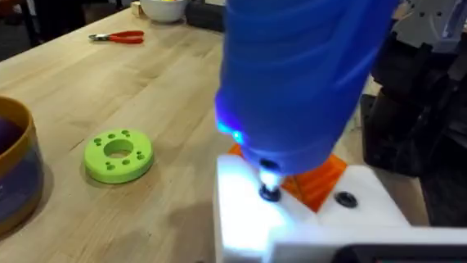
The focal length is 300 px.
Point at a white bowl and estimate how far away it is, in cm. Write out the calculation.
Position in the image: (164, 11)
Opposite edges: (141, 5), (186, 5)
Apparent size = 186 − 141 = 45 px
Physical size ≈ 12.2 cm
Distance = focal length × physical size / apparent size = 300 × 12.2 / 45 = 81.3 cm
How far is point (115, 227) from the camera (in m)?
0.32
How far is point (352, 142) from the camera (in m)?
0.46
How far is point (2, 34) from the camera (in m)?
3.06
